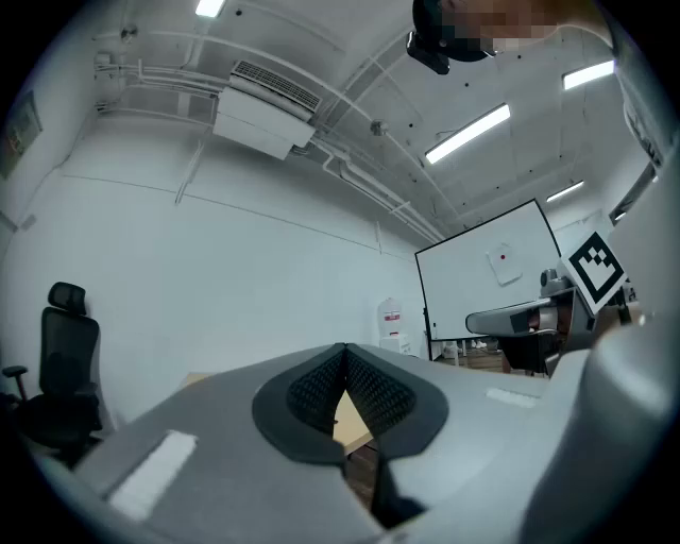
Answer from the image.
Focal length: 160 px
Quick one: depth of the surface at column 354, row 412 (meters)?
0.472 meters
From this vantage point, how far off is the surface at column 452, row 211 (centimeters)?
376.1 centimeters
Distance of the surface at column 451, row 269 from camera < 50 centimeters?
nope
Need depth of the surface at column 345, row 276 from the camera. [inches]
70.6 inches
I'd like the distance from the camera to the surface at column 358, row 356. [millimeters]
93 millimeters
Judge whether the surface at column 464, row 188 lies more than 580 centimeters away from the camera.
nope
